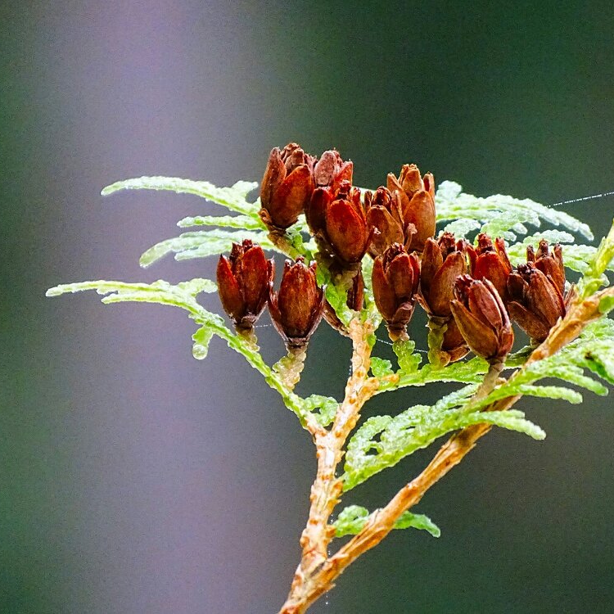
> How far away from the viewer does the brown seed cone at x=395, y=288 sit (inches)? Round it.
5
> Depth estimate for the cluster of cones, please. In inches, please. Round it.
5
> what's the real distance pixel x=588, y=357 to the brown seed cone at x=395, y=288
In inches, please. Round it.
1
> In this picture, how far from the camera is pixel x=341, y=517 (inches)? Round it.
5
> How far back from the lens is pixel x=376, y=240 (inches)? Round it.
5
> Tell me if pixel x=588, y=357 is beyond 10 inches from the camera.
No.
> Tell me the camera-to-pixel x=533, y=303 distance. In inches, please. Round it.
5
